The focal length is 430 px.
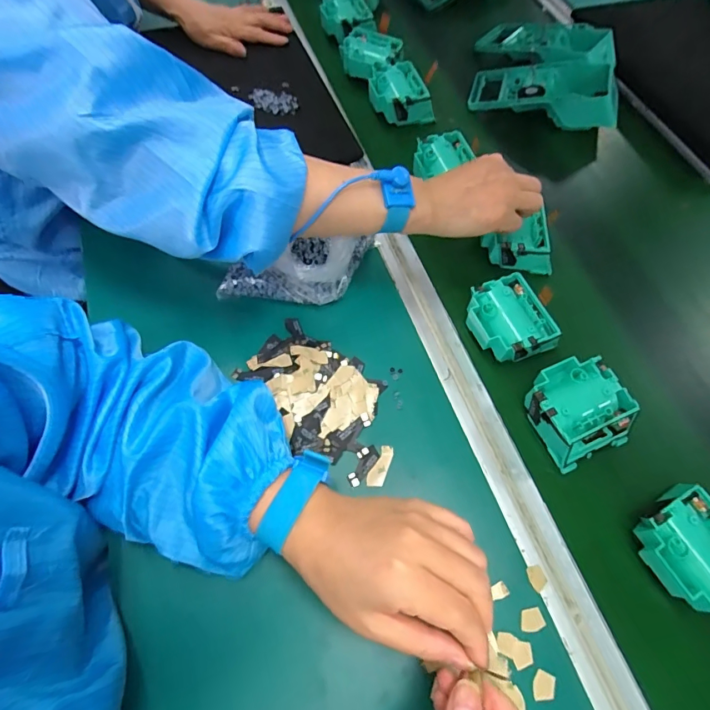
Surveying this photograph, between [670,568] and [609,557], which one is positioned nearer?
[670,568]

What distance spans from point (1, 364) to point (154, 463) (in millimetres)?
108

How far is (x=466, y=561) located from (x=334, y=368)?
198mm

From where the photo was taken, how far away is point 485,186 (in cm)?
38.8

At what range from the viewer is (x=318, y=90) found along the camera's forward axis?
1.918 ft

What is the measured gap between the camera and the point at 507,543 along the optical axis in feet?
1.135

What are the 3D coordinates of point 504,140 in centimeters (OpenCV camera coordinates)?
(21.1, -30.3, 61.3)

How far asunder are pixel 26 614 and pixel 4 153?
314 mm

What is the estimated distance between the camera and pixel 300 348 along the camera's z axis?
40.7 centimetres

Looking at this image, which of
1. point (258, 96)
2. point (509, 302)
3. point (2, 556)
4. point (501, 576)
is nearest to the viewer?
point (2, 556)

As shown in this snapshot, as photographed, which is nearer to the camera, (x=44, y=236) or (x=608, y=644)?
(x=608, y=644)

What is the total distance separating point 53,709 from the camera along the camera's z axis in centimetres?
21.8

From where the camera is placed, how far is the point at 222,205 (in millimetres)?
308

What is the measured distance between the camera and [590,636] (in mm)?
316

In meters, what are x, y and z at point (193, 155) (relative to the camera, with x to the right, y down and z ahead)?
(-0.112, -0.138, 0.300)

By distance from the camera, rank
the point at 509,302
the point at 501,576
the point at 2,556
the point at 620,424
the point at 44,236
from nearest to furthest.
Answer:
the point at 2,556 → the point at 501,576 → the point at 620,424 → the point at 509,302 → the point at 44,236

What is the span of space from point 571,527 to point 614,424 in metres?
0.106

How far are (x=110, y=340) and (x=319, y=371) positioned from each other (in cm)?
16.9

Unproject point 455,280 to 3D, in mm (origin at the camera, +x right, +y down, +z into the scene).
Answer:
(113, -84, 486)

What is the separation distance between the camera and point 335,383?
1.279 ft

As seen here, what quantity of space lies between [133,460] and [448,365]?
10.78 inches

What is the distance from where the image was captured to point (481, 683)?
24.5 centimetres

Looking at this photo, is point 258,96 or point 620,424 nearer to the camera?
point 620,424
